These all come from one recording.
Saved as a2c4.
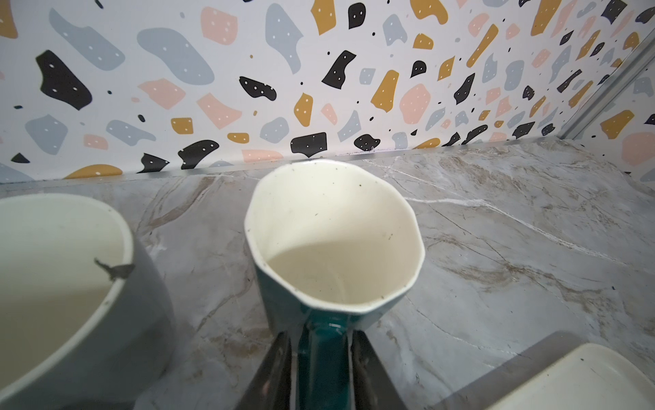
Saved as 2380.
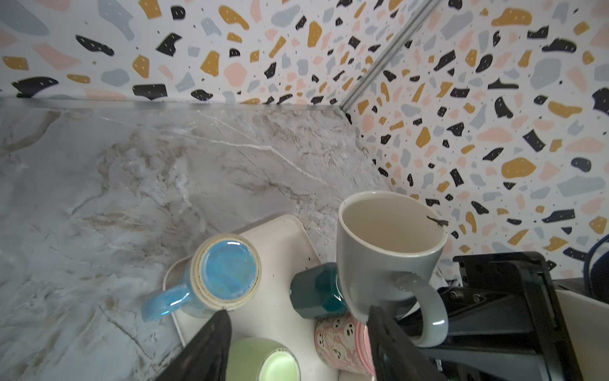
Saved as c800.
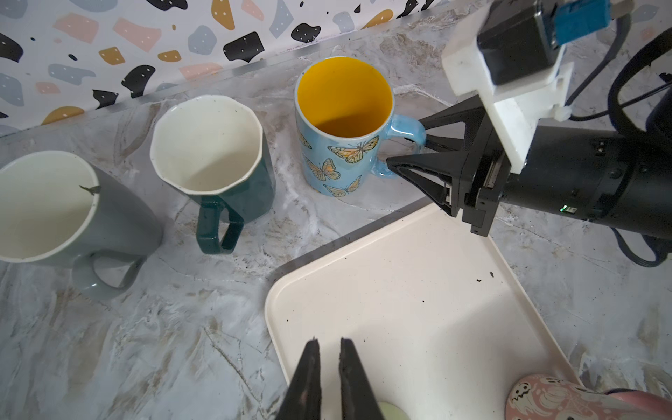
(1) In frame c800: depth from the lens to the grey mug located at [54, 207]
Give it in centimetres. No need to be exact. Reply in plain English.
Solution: Roughly 20 cm.
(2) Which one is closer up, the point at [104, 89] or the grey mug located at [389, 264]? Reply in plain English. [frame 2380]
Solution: The closer one is the grey mug located at [389, 264].
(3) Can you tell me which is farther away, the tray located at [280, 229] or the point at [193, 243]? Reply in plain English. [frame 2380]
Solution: The tray located at [280, 229] is farther.
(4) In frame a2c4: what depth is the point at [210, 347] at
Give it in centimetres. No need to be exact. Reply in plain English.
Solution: Depth: 17 cm.
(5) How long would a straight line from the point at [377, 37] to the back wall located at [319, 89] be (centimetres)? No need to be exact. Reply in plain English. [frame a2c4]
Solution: Around 9 cm, point to point.
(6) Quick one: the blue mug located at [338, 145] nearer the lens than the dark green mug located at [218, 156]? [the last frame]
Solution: yes
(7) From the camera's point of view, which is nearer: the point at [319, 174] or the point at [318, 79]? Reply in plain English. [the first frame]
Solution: Looks like the point at [319, 174].
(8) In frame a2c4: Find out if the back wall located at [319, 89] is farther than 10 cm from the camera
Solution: yes
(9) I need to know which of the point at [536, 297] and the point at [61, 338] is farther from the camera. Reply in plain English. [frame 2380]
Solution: The point at [61, 338].
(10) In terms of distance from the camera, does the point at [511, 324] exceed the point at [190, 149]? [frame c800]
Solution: yes
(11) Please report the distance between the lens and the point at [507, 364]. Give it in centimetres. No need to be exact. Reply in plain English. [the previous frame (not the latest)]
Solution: That's 13 cm.
